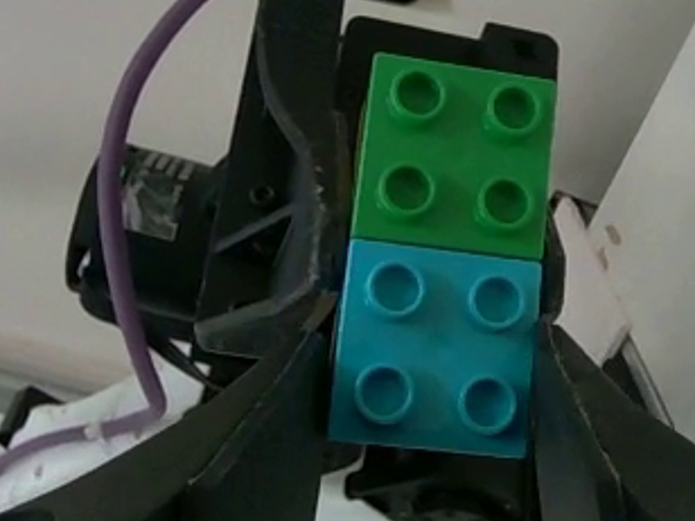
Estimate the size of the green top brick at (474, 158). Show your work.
Real size ≈ 3.1 cm
Edge pixels: (359, 144), (547, 168)
Size in the image = √((547 - 359)² + (168 - 144)²) = 190 px
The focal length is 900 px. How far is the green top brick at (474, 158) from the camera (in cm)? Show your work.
Distance = focal length · real size / size in the image = 900 · 3.1 / 190 = 14.7 cm
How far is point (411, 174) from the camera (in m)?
0.15
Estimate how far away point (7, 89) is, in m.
0.62
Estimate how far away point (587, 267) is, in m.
0.62
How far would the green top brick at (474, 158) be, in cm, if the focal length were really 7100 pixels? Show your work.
Distance = focal length · real size / size in the image = 7100 · 3.1 / 190 = 115.8 cm
